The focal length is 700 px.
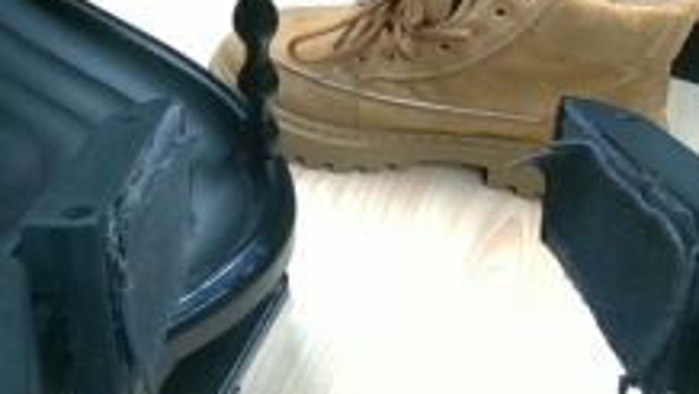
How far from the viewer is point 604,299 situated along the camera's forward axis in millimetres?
98

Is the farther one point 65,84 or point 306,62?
point 306,62

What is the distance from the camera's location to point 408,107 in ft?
1.26

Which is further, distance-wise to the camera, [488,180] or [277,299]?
[488,180]

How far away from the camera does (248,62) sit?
0.25 metres

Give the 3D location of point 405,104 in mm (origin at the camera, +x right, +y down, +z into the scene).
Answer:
(30, -51, 382)

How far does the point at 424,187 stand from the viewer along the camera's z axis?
42.3cm

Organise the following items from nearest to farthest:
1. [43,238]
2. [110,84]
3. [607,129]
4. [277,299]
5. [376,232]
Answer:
[43,238], [607,129], [110,84], [277,299], [376,232]

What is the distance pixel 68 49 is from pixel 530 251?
0.867 ft

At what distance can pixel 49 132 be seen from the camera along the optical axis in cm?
25.7

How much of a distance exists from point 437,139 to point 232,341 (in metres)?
0.16

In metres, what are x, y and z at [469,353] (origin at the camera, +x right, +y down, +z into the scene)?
(0.060, 0.078, 0.355)

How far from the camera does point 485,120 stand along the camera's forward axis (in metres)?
0.38

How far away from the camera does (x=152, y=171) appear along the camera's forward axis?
93 millimetres

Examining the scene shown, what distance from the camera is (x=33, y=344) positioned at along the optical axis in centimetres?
6.4

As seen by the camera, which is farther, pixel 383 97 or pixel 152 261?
pixel 383 97

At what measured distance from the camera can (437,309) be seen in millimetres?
371

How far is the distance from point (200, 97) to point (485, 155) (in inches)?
7.31

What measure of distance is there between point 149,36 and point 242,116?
0.05m

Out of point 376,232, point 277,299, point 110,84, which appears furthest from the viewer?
point 376,232

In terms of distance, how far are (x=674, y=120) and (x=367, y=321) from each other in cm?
26.2

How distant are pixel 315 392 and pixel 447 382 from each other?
0.06 m

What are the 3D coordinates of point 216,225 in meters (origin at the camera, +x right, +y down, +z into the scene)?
(-0.052, 0.011, 0.270)
